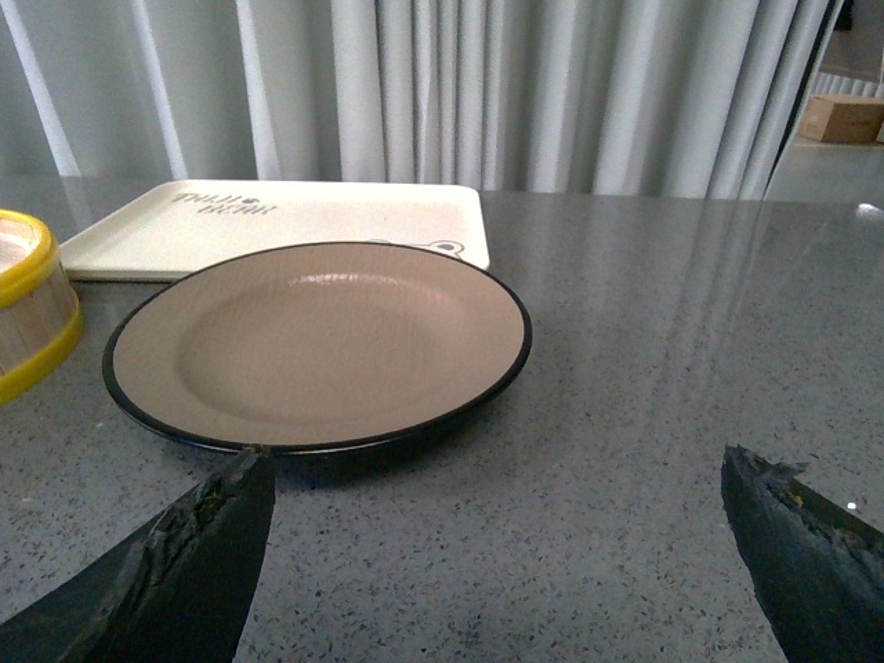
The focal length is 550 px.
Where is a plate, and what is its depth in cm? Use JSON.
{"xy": [308, 348], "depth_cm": 33.9}
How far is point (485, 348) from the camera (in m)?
0.296
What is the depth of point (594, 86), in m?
0.674
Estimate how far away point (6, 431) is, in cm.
29.5
